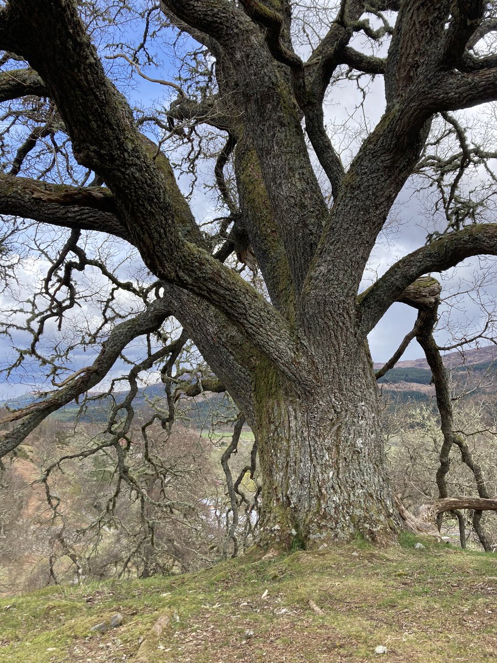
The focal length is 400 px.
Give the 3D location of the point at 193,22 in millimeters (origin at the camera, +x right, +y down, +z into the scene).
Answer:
(-545, -3036, 3930)

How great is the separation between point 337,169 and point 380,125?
1.07m

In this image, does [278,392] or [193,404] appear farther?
[193,404]

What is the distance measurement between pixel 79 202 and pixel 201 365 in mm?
4506

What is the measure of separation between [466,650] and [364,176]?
326 centimetres

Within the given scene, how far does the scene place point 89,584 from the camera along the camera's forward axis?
10.9ft

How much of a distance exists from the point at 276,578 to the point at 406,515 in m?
1.59

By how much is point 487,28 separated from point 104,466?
1655 cm

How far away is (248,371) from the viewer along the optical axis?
416 cm

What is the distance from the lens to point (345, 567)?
269 centimetres

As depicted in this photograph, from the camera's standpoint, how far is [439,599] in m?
2.06

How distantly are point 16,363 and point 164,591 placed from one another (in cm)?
447

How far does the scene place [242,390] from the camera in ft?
14.0

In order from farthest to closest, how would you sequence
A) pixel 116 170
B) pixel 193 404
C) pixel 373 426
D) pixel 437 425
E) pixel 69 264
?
pixel 437 425, pixel 193 404, pixel 69 264, pixel 373 426, pixel 116 170

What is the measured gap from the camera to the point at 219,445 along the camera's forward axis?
7.83 m

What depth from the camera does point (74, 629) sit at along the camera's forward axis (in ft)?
7.03

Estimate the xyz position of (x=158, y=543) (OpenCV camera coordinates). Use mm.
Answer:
(-2559, 6039, 11406)

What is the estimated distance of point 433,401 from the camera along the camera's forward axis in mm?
13617

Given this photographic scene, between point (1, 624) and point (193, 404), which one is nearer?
point (1, 624)

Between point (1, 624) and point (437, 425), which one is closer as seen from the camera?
point (1, 624)

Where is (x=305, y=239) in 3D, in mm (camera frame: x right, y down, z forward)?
(598, -963, 4188)

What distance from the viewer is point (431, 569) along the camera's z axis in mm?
2578

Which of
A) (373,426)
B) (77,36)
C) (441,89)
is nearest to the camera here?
(77,36)
